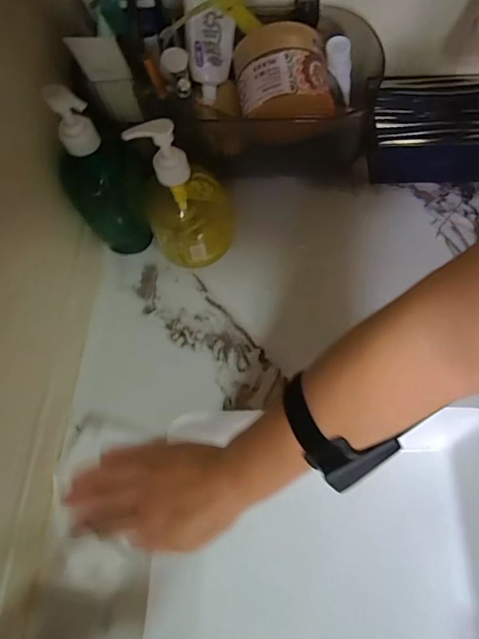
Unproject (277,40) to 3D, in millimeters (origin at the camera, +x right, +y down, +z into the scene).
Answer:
(39, -277, 419)

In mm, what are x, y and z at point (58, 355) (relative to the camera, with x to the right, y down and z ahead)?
(-197, 39, 504)

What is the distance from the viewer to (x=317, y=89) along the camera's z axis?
409 millimetres

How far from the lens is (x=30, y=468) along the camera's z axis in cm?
44.8

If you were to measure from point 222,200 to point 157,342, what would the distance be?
184 mm

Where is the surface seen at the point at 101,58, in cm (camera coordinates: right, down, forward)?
(-12.4, -23.8, 40.4)

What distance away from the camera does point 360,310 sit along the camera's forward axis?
1.645 feet

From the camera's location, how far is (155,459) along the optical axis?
1.315 ft

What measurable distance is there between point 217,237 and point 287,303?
0.112 m

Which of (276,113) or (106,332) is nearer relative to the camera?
(276,113)

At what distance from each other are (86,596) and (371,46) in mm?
610

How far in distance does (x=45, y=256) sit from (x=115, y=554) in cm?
31.5

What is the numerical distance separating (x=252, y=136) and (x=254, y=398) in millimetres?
274

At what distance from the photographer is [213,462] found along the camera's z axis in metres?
0.381

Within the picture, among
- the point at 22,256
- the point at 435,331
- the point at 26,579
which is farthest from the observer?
the point at 22,256

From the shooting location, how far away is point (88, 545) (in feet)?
1.214

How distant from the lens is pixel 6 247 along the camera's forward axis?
0.493 metres

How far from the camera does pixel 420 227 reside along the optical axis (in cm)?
49.1

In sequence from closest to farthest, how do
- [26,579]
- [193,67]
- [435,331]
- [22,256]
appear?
[435,331]
[26,579]
[193,67]
[22,256]

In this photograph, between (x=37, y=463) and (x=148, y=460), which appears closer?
(x=148, y=460)

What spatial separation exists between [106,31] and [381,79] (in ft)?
1.033

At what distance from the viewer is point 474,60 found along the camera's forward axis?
491mm
